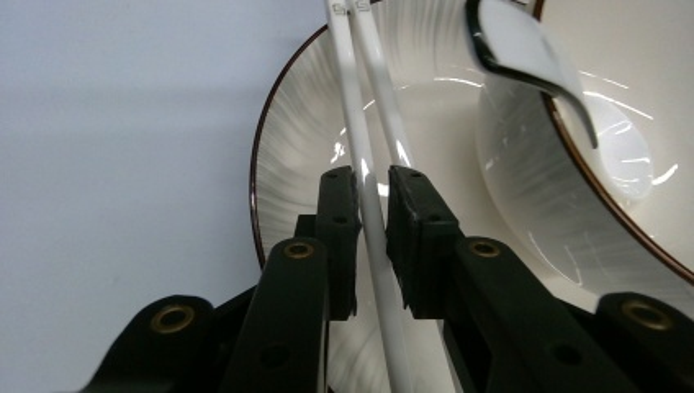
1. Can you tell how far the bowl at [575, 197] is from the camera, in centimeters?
8.2 centimeters
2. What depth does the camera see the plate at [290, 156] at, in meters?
0.123 meters
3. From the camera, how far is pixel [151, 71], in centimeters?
14.4 centimeters
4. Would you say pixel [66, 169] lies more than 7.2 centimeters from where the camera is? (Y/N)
Y
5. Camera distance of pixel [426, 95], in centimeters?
15.8 centimeters
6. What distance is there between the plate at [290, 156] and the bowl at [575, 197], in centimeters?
8.5 centimeters
